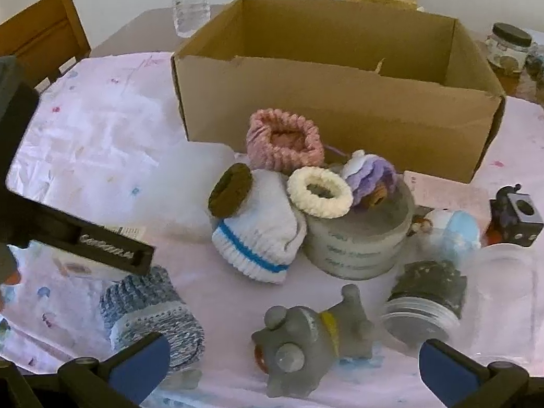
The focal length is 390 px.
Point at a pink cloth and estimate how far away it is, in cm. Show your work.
Pixel: (283, 141)
Opposite edges: (281, 171), (290, 113)
Size in pixels = √((290 − 281)² + (171 − 113)²) = 59 px
Real size ≈ 4.4 cm
Distance = focal length × real size / size in pixels = 390 × 4.4 / 59 = 29.1 cm
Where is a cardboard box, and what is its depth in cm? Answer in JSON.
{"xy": [391, 82], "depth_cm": 28.2}
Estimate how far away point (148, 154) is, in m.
0.380
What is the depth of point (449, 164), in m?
0.337
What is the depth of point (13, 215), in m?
0.156
